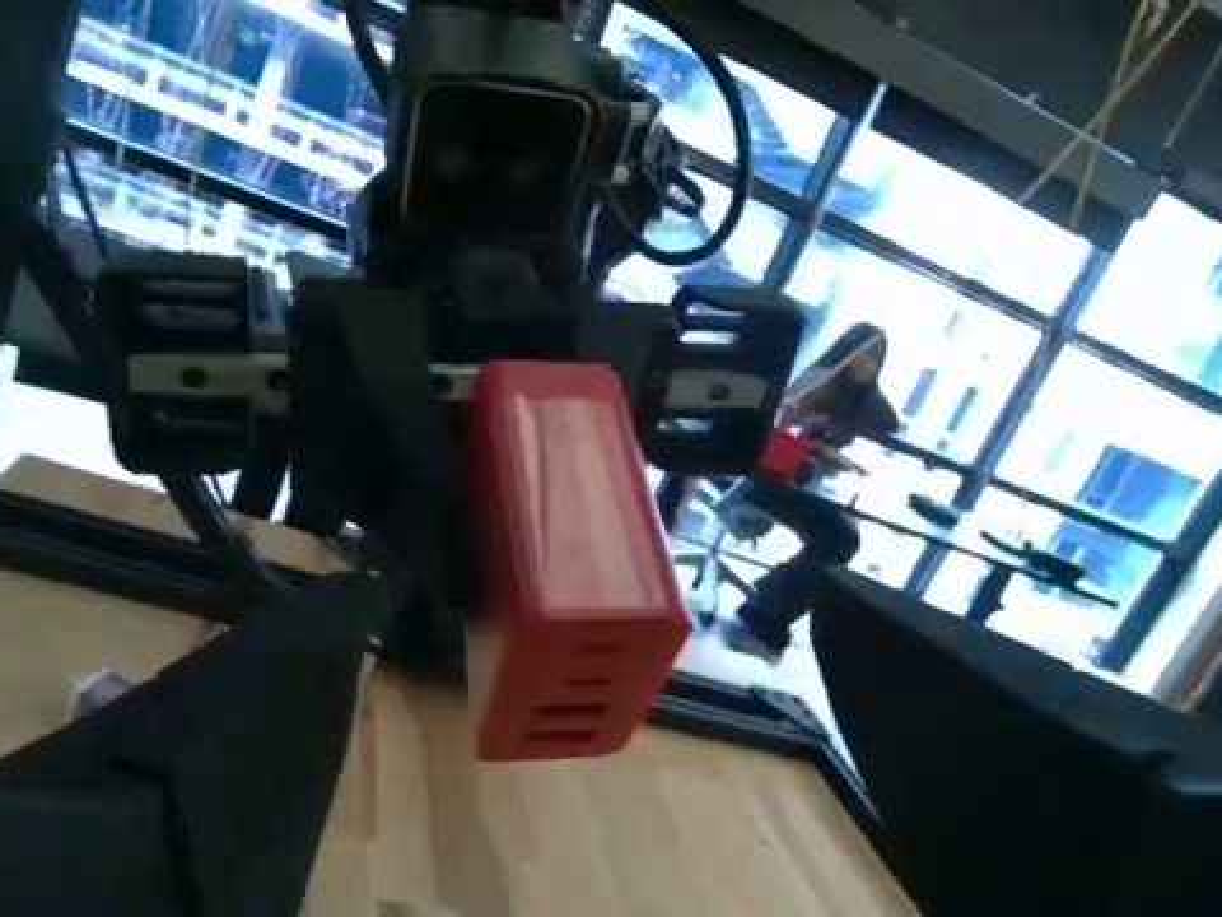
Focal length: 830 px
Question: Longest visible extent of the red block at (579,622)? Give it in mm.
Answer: 69 mm

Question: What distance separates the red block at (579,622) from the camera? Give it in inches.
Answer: 4.7 in

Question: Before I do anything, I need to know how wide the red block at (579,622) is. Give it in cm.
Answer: 3.0 cm

